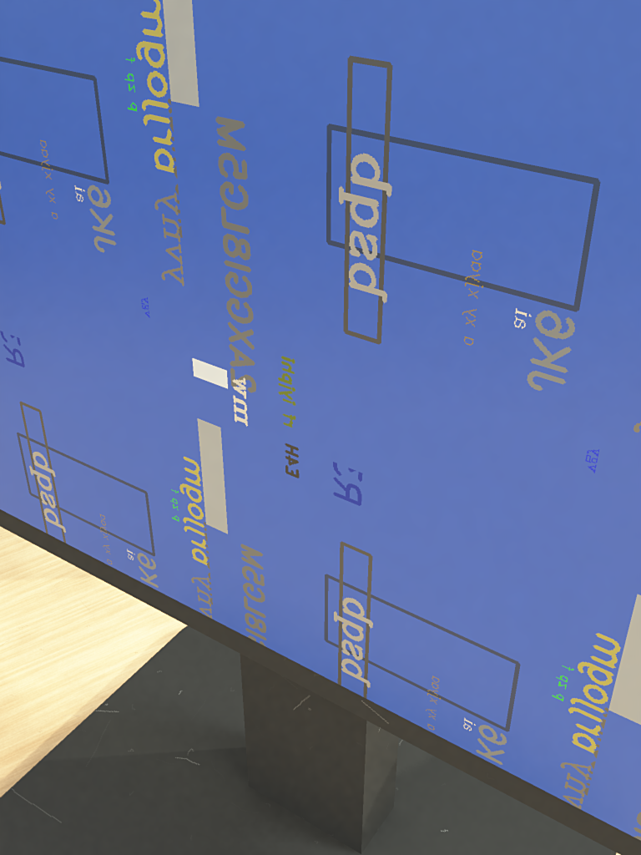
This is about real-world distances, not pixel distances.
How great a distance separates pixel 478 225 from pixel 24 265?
160 millimetres

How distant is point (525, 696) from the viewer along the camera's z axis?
272mm

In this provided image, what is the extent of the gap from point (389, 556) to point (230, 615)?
83 millimetres

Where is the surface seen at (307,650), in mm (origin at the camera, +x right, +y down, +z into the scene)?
(-4, 73, 320)

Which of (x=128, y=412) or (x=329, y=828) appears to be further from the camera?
(x=329, y=828)

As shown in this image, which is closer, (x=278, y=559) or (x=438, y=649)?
(x=438, y=649)

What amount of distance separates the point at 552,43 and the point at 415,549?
137 mm

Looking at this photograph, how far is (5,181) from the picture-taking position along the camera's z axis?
0.294 metres

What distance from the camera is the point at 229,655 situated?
46.6 cm

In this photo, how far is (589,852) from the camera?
1.252 feet

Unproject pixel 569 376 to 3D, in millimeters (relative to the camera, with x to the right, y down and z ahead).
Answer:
(55, -11, 216)

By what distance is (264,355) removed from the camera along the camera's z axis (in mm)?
267

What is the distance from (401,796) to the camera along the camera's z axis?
403mm

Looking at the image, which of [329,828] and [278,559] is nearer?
[278,559]

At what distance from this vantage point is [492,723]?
0.285 metres

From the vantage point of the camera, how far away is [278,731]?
37.3cm

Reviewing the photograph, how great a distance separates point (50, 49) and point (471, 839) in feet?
1.047

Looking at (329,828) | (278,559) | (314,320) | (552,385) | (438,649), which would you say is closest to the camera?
(552,385)

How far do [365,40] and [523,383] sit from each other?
82 millimetres

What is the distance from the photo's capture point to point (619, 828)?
0.904ft

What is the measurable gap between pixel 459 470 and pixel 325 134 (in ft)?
0.288

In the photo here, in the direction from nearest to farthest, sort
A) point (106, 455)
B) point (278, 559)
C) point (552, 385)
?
point (552, 385) < point (278, 559) < point (106, 455)

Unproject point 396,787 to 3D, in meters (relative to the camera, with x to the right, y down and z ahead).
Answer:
(0.031, 0.149, 0.406)
